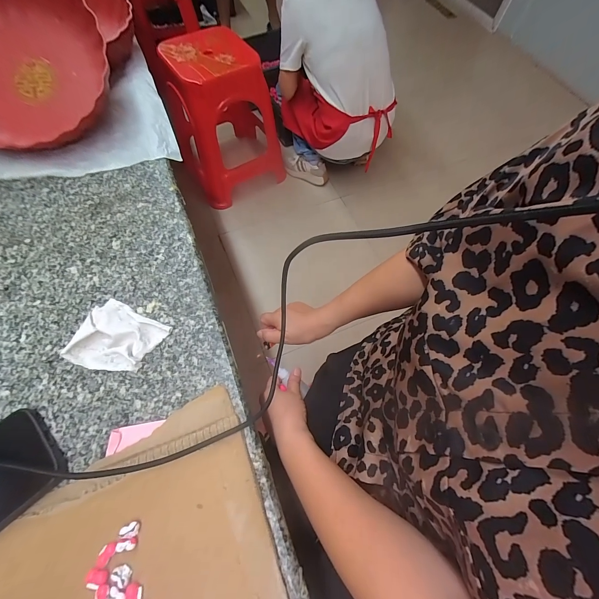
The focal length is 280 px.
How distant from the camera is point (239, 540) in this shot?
0.727 ft

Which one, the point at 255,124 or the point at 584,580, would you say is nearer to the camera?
the point at 584,580

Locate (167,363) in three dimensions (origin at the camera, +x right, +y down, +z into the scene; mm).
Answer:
(-137, 66, 286)

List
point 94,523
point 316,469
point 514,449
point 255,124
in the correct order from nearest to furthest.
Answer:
point 514,449 < point 94,523 < point 316,469 < point 255,124

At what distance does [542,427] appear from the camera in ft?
0.465

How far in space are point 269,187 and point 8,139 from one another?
1.047 meters

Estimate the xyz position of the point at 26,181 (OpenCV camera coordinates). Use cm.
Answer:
(-37.4, -16.1, 37.7)

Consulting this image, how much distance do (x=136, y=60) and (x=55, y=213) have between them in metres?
0.355

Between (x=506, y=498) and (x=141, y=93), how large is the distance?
66.3 cm

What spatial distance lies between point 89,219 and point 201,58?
3.235 feet

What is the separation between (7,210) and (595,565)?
1.962 feet

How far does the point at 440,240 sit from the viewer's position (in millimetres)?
343

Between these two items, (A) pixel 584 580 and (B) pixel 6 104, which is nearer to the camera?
(A) pixel 584 580

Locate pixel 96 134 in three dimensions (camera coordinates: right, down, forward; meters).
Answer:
(-0.308, -0.250, 0.418)

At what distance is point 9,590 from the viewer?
0.675 ft

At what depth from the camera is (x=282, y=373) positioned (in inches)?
17.91

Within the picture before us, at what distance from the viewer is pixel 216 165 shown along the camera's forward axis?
1189mm

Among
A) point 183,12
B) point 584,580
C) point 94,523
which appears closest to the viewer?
point 584,580

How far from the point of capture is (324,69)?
1069mm

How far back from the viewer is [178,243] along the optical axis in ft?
1.136

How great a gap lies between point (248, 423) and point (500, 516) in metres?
0.197

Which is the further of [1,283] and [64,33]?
[64,33]

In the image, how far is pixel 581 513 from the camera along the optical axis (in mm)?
124
